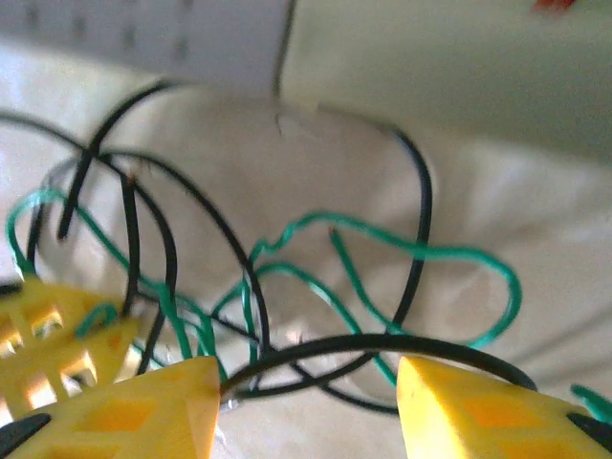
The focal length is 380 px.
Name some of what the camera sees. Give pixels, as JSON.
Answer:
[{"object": "black cable", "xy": [383, 343]}]

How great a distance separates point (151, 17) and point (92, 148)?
4.9cm

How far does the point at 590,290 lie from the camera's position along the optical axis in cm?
10.4

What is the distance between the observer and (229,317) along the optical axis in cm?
13.6

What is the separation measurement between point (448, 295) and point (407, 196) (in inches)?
1.28

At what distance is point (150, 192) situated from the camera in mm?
137

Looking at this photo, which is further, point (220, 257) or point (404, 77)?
point (220, 257)

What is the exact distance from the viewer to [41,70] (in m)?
0.142

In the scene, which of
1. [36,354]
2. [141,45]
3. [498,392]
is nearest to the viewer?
[498,392]

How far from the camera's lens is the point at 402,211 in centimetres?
11.5

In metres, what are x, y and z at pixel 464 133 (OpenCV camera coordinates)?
(0.045, -0.029, 0.107)

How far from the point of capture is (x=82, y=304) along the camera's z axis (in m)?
0.126

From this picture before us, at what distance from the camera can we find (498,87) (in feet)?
0.335

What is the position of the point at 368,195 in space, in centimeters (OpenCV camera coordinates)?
(1.9, -1.2, 11.6)

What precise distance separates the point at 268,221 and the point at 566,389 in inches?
4.08

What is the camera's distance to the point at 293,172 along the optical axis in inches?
4.80

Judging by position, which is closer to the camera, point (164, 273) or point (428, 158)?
point (428, 158)

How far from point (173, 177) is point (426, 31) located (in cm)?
9.2
